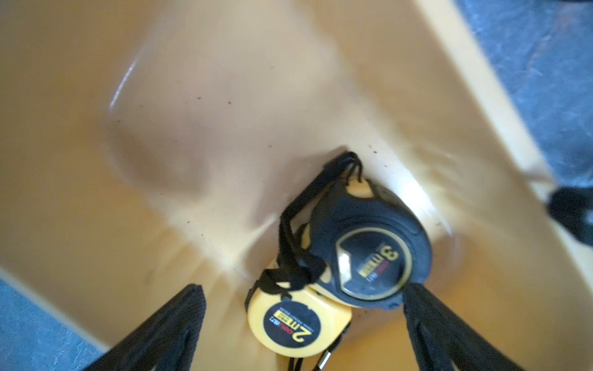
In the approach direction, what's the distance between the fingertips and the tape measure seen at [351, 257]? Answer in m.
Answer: roughly 0.011 m
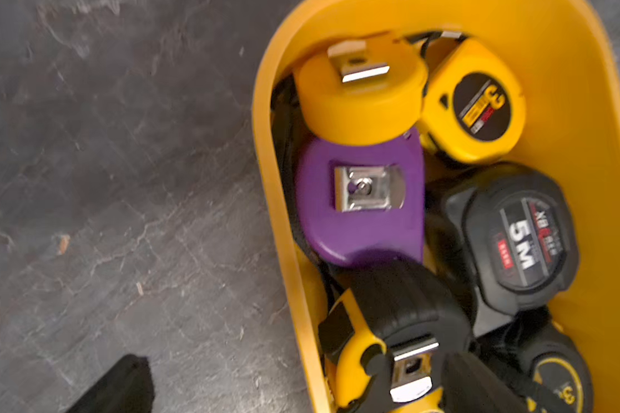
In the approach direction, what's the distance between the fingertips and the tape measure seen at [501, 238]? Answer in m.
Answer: roughly 0.085 m
